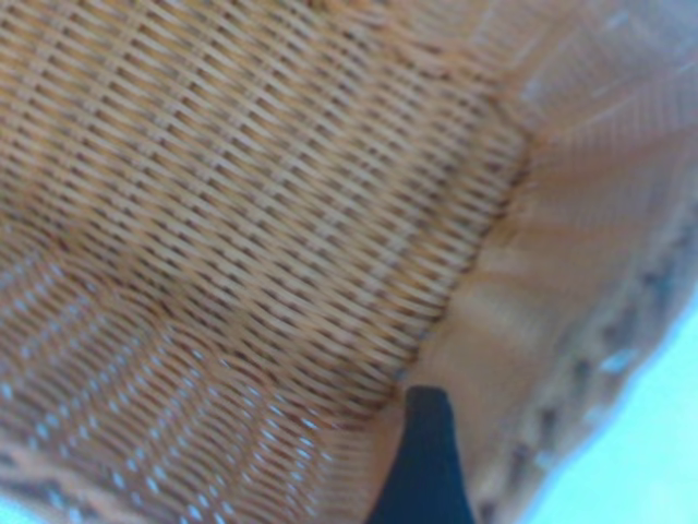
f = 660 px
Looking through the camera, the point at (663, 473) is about 251mm away.
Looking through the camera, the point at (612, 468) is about 253mm away.
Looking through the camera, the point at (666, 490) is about 251mm away.
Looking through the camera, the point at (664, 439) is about 250mm away.
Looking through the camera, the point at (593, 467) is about 253mm away.
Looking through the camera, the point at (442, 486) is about 91mm away.
